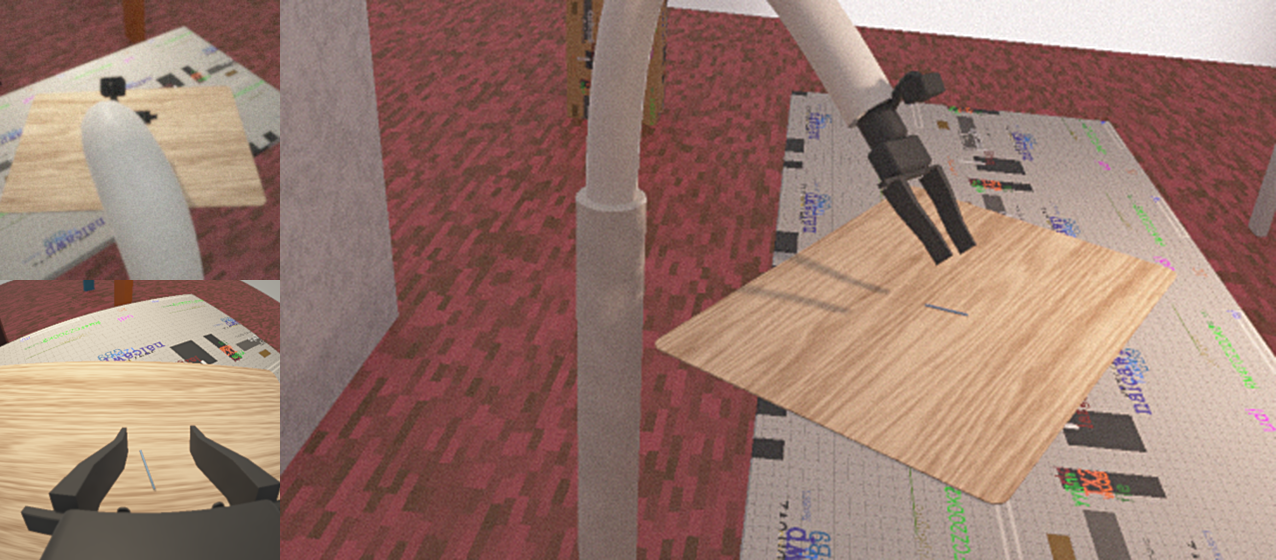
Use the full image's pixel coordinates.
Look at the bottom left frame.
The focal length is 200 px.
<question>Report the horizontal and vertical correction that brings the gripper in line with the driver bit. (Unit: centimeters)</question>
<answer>1.0 left / 5.4 down</answer>
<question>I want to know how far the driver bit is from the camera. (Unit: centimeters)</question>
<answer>22.5</answer>
